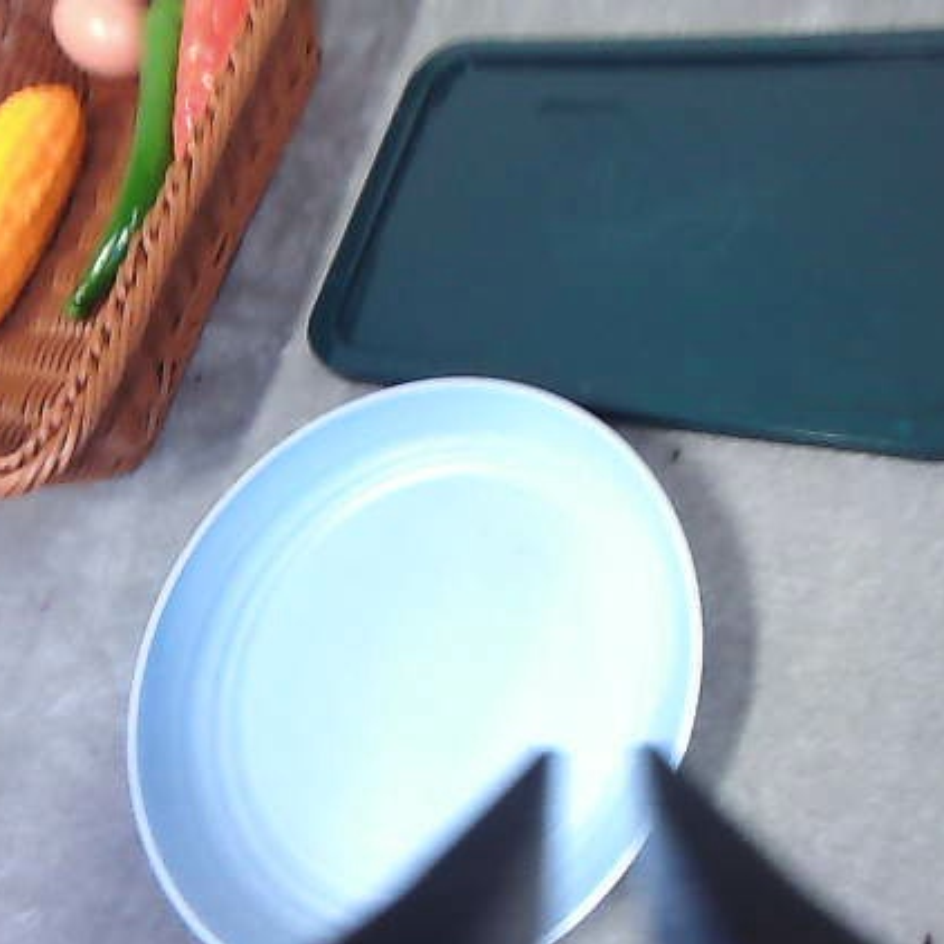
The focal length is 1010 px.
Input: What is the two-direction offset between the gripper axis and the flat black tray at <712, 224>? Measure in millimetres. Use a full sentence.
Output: It's 42 millimetres to the right and 44 millimetres up in the gripper's frame.
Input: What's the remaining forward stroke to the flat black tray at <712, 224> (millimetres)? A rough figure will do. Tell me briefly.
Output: 276 millimetres ahead.
